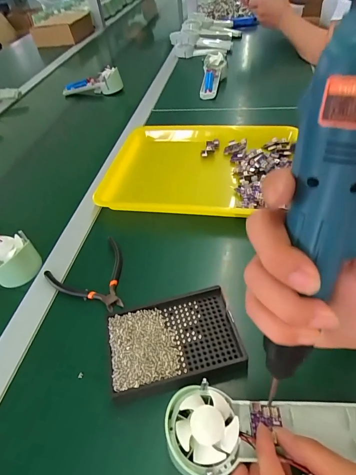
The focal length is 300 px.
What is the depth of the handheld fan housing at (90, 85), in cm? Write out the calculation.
Opposite edges: (63, 95), (118, 69)
Real size across the view ≈ 16.8 cm
Size in pixels = √((118 − 63)² + (95 − 69)²) = 61 px
Depth = focal length × real size / size in pixels = 300 × 16.8 / 61 = 82.6 cm
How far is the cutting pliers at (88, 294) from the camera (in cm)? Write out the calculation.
Opposite edges: (49, 283), (119, 248)
Real size across the view ≈ 10.1 cm
Size in pixels = √((119 − 49)² + (283 − 248)²) = 78 px
Depth = focal length × real size / size in pixels = 300 × 10.1 / 78 = 38.8 cm
